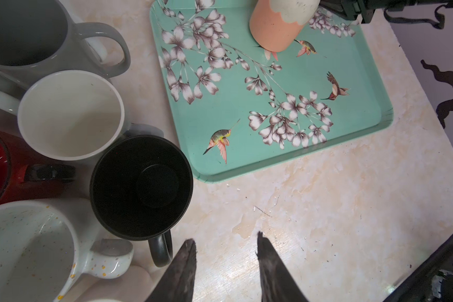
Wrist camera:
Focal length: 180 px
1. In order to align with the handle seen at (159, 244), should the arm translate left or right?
Pretty sure it's left.
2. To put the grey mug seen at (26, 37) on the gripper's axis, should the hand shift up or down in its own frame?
It's up in the gripper's frame.
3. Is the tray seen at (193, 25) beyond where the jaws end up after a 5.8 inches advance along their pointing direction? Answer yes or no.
Yes.
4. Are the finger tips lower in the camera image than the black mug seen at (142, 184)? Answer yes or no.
Yes.
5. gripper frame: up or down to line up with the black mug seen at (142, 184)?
Move the gripper down.
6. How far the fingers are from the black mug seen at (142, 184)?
Roughly 19.6 centimetres.
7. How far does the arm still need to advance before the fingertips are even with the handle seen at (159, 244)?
The handle seen at (159, 244) is 4.8 centimetres ahead.
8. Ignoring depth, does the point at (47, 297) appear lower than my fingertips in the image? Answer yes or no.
Yes.
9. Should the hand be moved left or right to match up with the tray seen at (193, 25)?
Pretty sure it's left.
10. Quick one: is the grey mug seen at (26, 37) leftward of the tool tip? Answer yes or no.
Yes.
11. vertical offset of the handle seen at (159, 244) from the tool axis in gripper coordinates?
Move the gripper 5.9 centimetres down.
